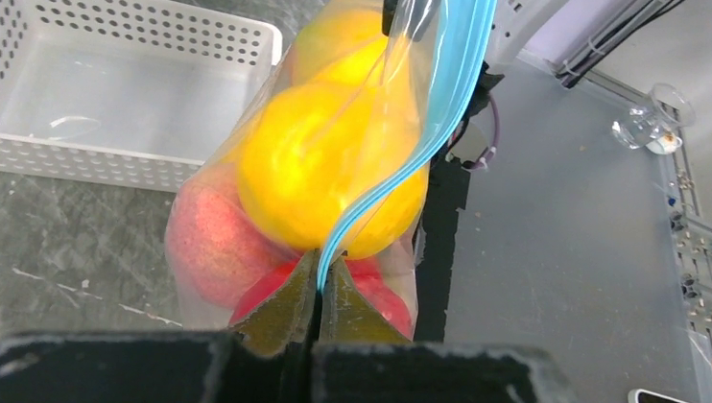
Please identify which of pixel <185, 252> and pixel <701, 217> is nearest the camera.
Pixel <185, 252>
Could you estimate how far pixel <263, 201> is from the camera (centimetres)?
14.8 centimetres
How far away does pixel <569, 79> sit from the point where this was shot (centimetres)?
78.5 centimetres
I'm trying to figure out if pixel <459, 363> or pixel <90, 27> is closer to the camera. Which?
Pixel <459, 363>
